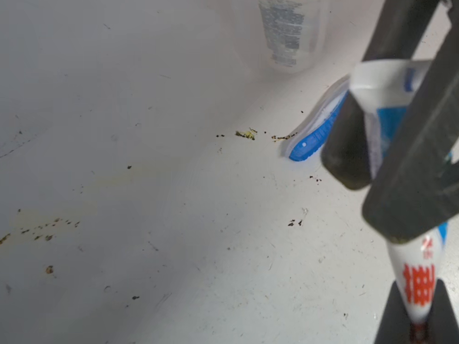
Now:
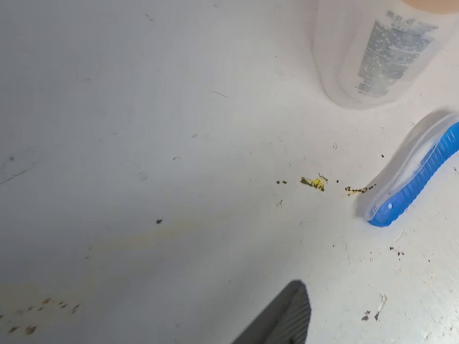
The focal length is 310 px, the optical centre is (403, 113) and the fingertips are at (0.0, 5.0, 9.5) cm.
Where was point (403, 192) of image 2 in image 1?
[315, 135]
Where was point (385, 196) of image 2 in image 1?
[300, 139]
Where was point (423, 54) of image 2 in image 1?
[306, 26]
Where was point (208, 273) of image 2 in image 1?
[168, 199]
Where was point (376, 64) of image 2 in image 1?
[273, 36]
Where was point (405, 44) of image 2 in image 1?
[285, 18]
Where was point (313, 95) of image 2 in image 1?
[242, 70]
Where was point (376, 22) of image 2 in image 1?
[259, 3]
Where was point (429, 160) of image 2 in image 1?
[337, 110]
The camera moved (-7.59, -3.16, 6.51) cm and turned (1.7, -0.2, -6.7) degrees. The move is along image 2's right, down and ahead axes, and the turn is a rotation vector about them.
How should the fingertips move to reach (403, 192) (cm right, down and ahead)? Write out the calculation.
Same point in image 1: (315, 135)
Lens distortion: small
With the camera's turn undone = (315, 135) rotated by (-1.7, 0.2, 6.7) degrees = (313, 134)
Parallax in x = 313 - 403 = -90 px
Pixels from centre = 313 - 403 = -90 px
Depth = (focal length * move right - pixels from centre * move ahead) / parallax = (310 * (-7.59) - (-90) * 6.51) / (-90) = (-2352.9 - (-585.9)) / (-90) = -1767 / (-90) = 19.6 cm
Right of the camera ≈ 0.0 cm
Down from the camera ≈ 4.7 cm
Offset = (right, down, depth) - fingertips = (0.0, 4.7, 19.6) - (0.0, 5.0, 9.5) = (0.0, -0.3, 10.1) cm
Is that point where the fingertips would close? no
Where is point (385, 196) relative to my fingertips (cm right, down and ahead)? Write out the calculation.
Same point in image 1: (300, 139)
Lens distortion: small
With the camera's turn undone = (300, 139) rotated by (-1.7, 0.2, 6.7) degrees = (298, 136)
Parallax in x = 298 - 385 = -87 px
Pixels from centre = 298 - 403 = -105 px
Depth = (focal length * move right - pixels from centre * move ahead) / parallax = (310 * (-7.59) - (-105) * 6.51) / (-87) = (-2352.9 - (-683.55)) / (-87) = -1669.35 / (-87) = 19.2 cm
Right of the camera ≈ -1.2 cm
Down from the camera ≈ 4.8 cm
Offset = (right, down, depth) - fingertips = (-1.2, 4.8, 19.2) - (0.0, 5.0, 9.5) = (-1.2, -0.2, 9.7) cm
Is that point where the fingertips would close? no
